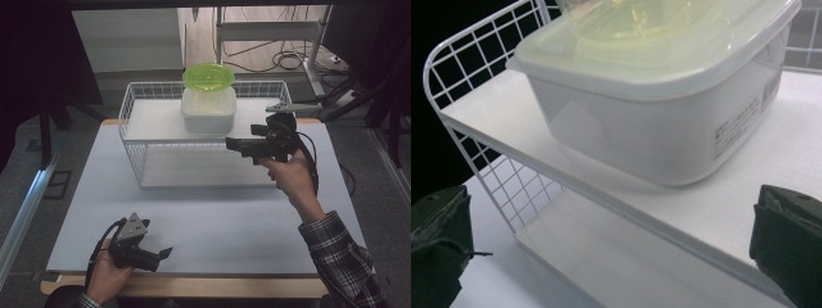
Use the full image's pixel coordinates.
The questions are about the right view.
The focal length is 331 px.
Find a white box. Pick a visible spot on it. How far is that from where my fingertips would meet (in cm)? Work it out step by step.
Where the fingertips would meet: pixel (609, 201), depth ≈ 11.2 cm
White box: pixel (665, 99), depth ≈ 12.3 cm
Ahead = object depth - fingertip depth = 12.3 - 11.2 = 1.1 cm
Right of the fingertips ≈ 2.2 cm
Down from the fingertips ≈ -3.7 cm
Distance = √(ahead² + right² + down²) = √(1.1² + 2.2² + (-3.7)²) = 4.4 cm
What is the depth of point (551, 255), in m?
0.389
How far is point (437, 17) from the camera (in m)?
0.808
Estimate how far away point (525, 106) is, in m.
0.271
